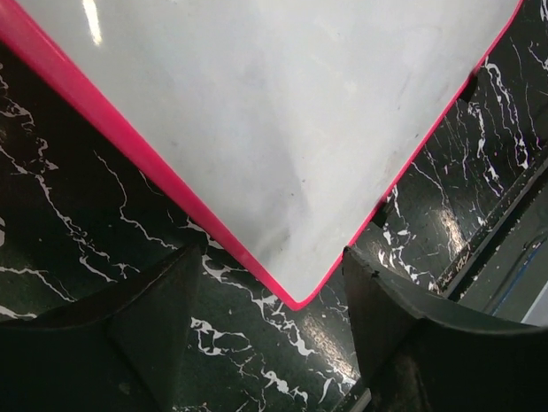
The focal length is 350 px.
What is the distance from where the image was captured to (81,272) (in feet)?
0.659

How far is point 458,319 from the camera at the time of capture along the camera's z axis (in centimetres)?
7.6

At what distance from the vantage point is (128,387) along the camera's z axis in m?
0.078

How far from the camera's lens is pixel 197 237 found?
23.2 cm

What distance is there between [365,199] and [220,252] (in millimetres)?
110

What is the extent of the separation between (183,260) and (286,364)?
19.3 centimetres

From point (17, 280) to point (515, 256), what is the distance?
19.65 inches

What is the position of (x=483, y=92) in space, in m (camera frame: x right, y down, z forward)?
(0.222, -0.120, 0.363)

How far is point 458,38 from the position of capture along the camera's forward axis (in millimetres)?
243

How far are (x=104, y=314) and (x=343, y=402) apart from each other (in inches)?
11.86

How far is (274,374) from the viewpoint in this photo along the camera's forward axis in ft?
0.891

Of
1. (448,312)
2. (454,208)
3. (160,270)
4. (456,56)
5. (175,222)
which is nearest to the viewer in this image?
(448,312)

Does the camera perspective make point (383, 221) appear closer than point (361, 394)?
Yes

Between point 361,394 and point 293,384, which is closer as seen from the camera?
point 293,384

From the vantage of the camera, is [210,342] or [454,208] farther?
[454,208]

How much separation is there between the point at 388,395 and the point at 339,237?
15.6 centimetres

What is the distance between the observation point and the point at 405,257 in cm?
33.0

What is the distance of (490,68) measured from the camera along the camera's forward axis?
0.365 m

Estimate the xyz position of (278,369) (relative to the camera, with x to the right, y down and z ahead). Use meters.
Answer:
(0.004, 0.131, 0.273)

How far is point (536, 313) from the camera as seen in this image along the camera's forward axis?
458 mm

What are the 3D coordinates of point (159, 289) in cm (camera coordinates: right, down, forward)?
(-3.2, 2.3, 9.7)

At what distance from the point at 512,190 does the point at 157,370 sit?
451mm

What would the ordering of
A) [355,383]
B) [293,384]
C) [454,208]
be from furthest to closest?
1. [454,208]
2. [355,383]
3. [293,384]
